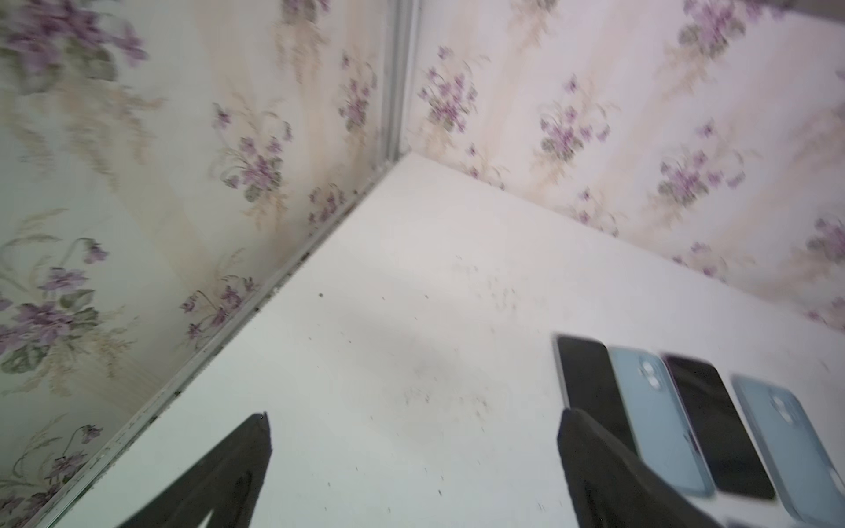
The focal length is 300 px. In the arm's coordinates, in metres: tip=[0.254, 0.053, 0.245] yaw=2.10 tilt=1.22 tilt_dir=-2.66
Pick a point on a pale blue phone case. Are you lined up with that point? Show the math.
Pale blue phone case: pixel (664, 438)
Going straight down, the gripper lands at: (379, 513)
Offset right in the image ≈ 0.326 m
Offset up in the image ≈ 0.064 m
Image right, in the arm's axes = (cos(yaw), sin(yaw)) = (cos(2.10), sin(2.10)) = (-0.505, 0.863)
Image up, in the arm's axes = (-sin(yaw), cos(yaw)) = (-0.863, -0.505)
Move = offset right * image right + offset up * image up = 0.326 * (-0.505, 0.863) + 0.064 * (-0.863, -0.505) = (-0.220, 0.249) m
Target = tip + move = (0.254, 0.053) + (-0.220, 0.249) = (0.034, 0.302) m
Length of the move = sqrt((-0.220)^2 + 0.249^2) = 0.332 m
Lined up (within 0.02 m)? 0.332 >= 0.02, so no
